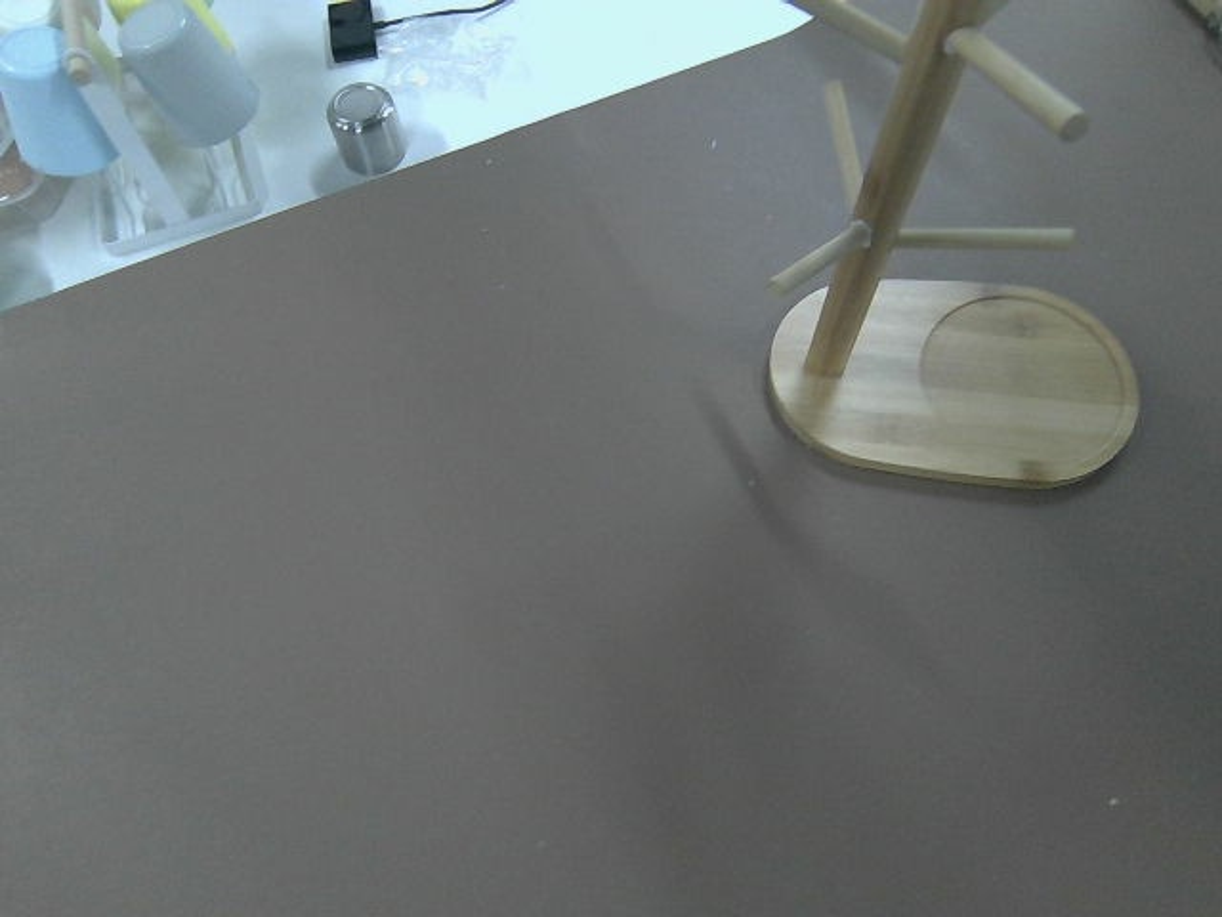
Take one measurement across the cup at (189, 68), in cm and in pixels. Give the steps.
Real span: about 6.3 cm
Opposite edges: (151, 97), (221, 46)
Span in pixels = sqrt((221 - 151)^2 + (97 - 46)^2) = 87 px
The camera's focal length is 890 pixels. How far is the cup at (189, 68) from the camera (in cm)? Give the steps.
Depth = focal length * real span / span in pixels = 890 * 6.3 / 87 = 64.4 cm
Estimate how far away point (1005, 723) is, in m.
0.457
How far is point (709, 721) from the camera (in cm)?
46.2
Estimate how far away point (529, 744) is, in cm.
46.0
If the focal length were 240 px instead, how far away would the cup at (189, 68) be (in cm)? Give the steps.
Depth = focal length * real span / span in pixels = 240 * 6.3 / 87 = 17.4 cm
